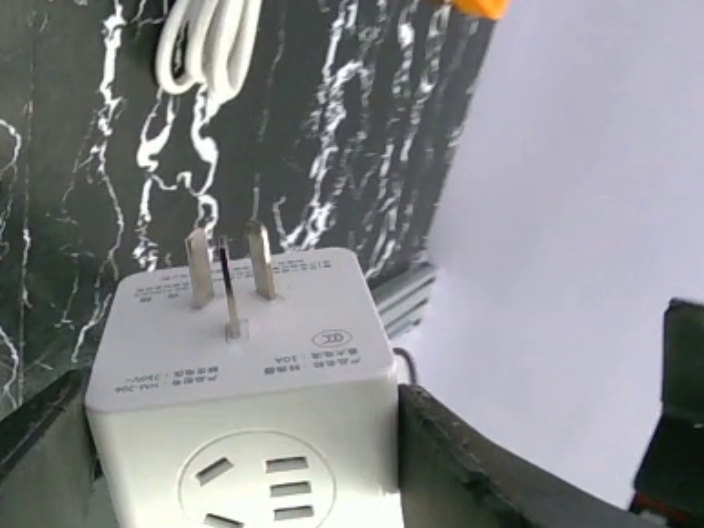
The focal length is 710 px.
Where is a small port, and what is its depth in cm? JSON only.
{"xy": [275, 465], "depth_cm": 13.5}
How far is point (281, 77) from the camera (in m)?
0.434
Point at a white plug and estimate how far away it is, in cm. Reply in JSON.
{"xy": [242, 408], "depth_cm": 12.8}
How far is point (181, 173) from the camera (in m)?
0.400
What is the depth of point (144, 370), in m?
0.134
